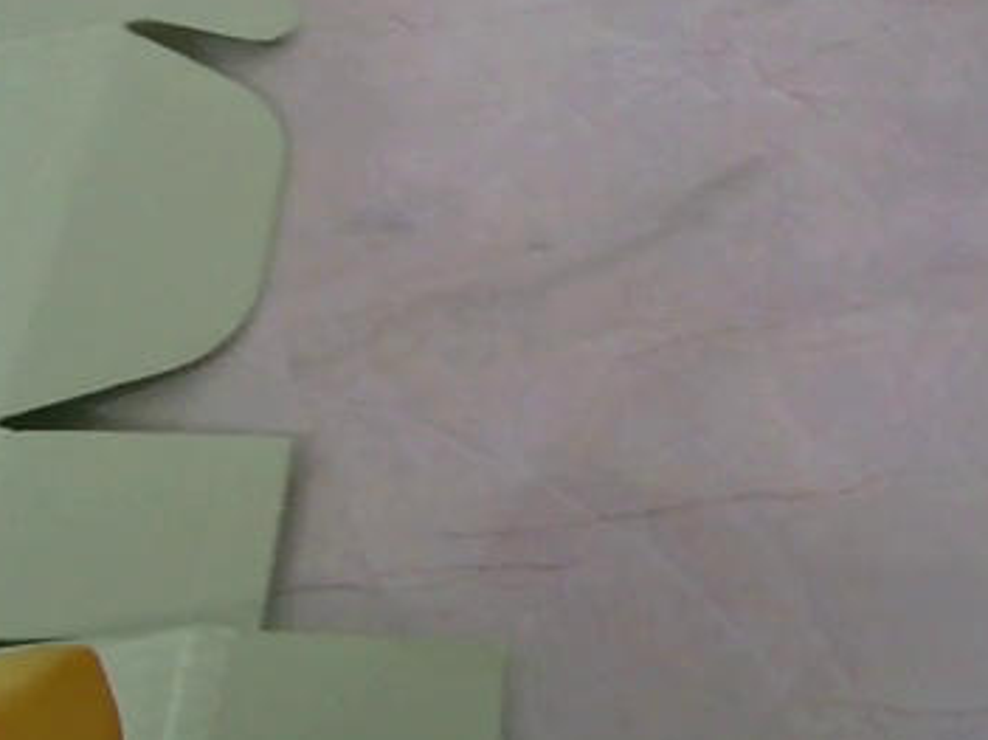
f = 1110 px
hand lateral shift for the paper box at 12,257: 13 cm left
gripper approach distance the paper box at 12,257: 14 cm
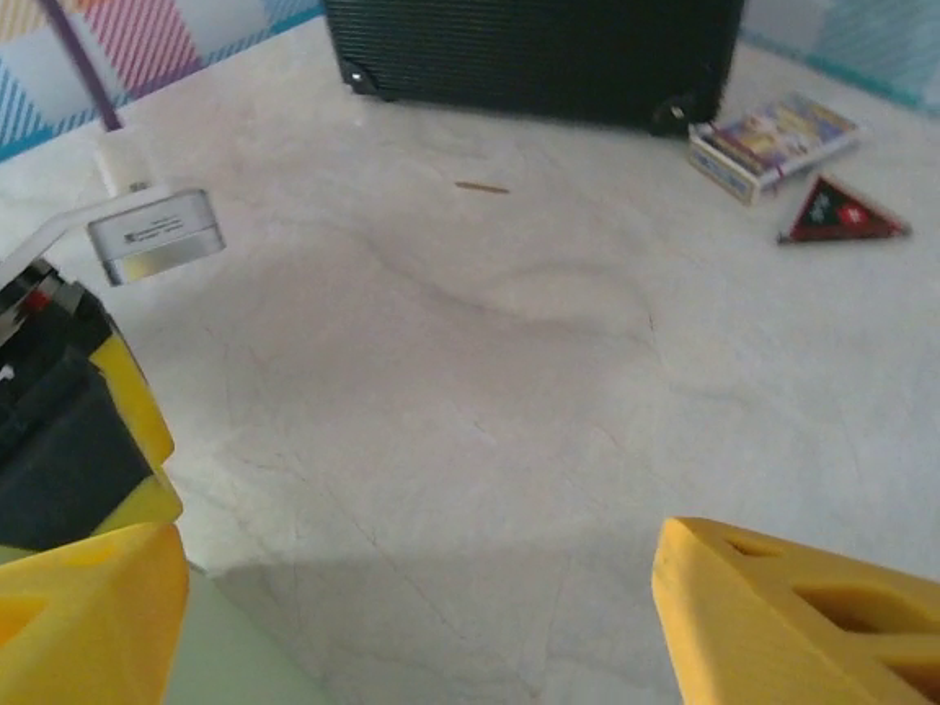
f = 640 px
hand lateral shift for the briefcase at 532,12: 8 cm right
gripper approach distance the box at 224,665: 12 cm
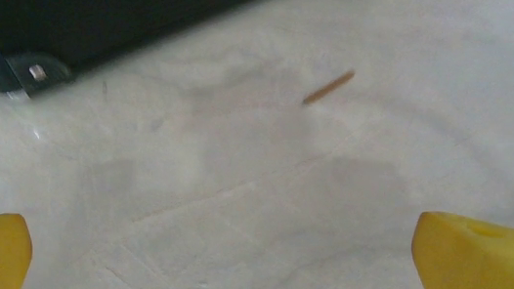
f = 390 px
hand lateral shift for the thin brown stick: 6 cm right
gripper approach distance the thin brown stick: 13 cm
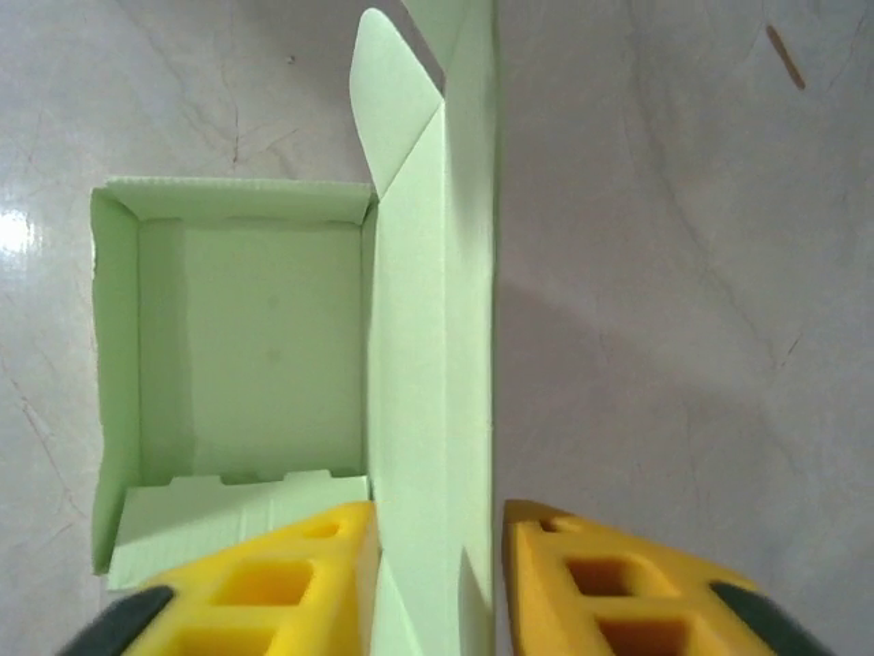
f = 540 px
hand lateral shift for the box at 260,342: 8 cm left
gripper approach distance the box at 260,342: 15 cm
